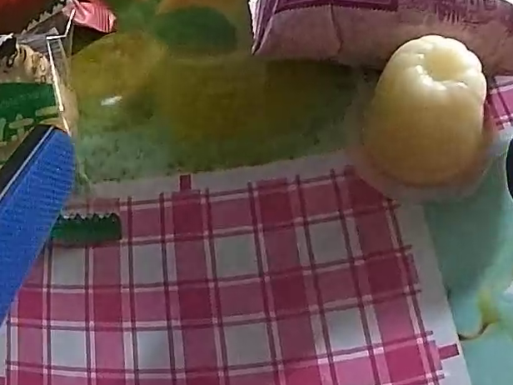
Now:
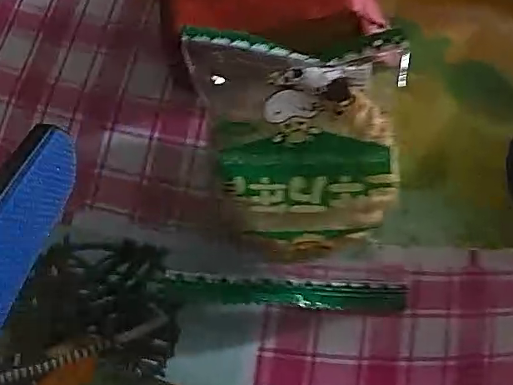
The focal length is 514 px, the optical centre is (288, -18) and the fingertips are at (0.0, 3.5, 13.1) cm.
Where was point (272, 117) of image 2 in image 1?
out of view
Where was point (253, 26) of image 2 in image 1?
out of view
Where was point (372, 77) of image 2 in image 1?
[70, 41]
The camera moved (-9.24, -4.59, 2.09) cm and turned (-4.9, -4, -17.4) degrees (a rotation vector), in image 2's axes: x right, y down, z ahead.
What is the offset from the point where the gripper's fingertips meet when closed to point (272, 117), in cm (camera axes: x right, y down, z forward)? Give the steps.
Same point in image 1: out of view, so can't triangulate
Depth: about 12.7 cm
Right of the camera = (x - centre x) * depth / focal length = (272 - 288) * 12.7 / 514 = -0.4 cm
Down from the camera = (y - centre y) * depth / focal length = (117 - (-18)) * 12.7 / 514 = 3.3 cm
From the fingertips = (right, down, depth) - fingertips = (-0.4, 3.3, 12.7) - (0.0, 3.5, 13.1) = (-0.4, -0.2, -0.4) cm
If I closed now, would that point be between the fingertips? yes
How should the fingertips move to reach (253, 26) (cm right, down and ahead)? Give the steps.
Same point in image 1: out of view, so can't triangulate
Depth: about 14.9 cm
Right of the camera = (x - centre x) * depth / focal length = (253 - 288) * 14.9 / 514 = -1.0 cm
Down from the camera = (y - centre y) * depth / focal length = (26 - (-18)) * 14.9 / 514 = 1.3 cm
From the fingertips = (right, down, depth) - fingertips = (-1.0, 1.3, 14.9) - (0.0, 3.5, 13.1) = (-1.0, -2.2, 1.8) cm
If I closed now, would that point be between the fingertips? no
